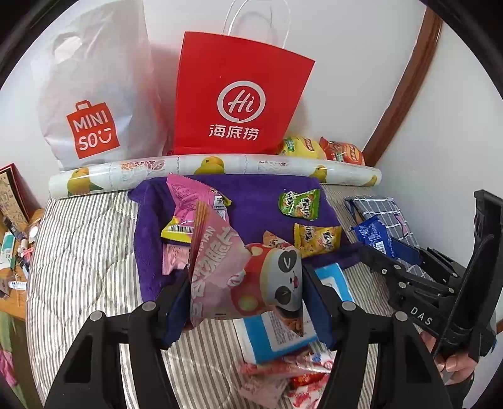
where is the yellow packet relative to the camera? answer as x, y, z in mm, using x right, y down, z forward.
(113, 34, 299)

